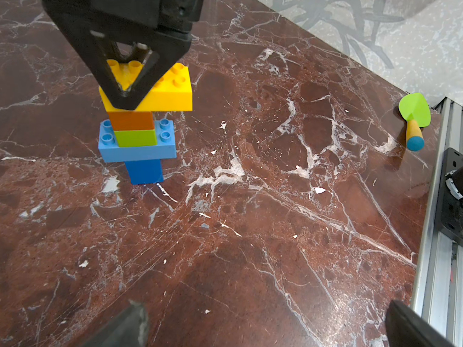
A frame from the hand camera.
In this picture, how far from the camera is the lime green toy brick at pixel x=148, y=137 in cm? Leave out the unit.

21.2

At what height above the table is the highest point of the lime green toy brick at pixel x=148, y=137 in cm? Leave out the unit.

7.5

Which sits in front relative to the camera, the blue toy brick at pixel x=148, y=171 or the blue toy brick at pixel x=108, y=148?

blue toy brick at pixel x=108, y=148

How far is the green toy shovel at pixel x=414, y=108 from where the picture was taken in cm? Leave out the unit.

50.1

